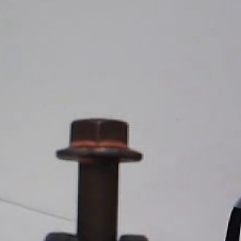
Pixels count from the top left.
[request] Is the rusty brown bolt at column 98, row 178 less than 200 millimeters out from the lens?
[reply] Yep
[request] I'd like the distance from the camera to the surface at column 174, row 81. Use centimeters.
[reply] 63.5 centimeters
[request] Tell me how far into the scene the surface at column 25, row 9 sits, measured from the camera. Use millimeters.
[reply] 664 millimeters
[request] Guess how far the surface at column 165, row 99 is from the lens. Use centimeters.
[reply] 64.5 centimeters
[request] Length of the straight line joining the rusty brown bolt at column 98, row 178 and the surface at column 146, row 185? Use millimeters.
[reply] 570 millimeters
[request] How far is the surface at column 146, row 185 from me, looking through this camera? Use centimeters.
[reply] 68.4 centimeters
